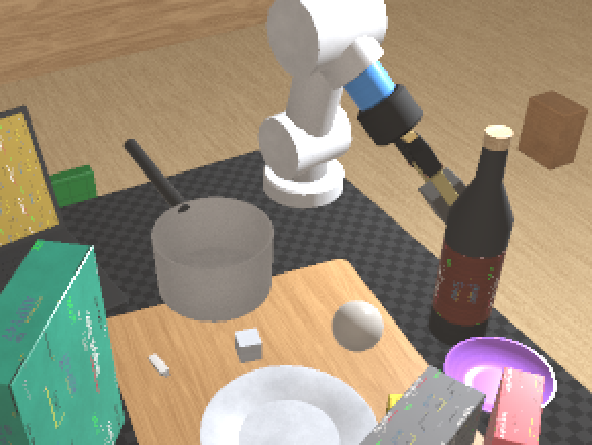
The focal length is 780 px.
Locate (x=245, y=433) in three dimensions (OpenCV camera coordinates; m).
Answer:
(-0.059, 0.251, 0.913)

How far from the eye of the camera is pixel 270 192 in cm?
130.6

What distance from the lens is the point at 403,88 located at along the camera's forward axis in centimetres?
102.8

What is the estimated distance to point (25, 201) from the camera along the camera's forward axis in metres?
1.18

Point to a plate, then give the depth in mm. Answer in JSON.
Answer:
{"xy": [282, 433], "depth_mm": 915}

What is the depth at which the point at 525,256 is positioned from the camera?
2558 millimetres

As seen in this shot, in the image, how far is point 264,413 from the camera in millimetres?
939

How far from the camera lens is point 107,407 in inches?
33.74

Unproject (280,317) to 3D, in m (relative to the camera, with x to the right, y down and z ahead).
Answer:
(-0.022, 0.132, 1.084)

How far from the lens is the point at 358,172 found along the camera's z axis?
2.94 meters

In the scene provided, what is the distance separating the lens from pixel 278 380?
97.1 cm
